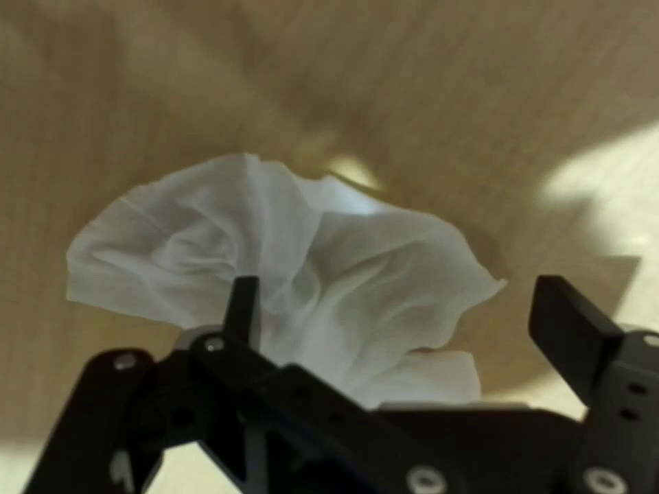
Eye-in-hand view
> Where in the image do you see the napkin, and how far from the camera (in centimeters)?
(371, 275), 17.4 cm
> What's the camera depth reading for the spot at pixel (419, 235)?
16.6 cm
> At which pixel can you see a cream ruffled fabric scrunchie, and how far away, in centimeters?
I don't see a cream ruffled fabric scrunchie.
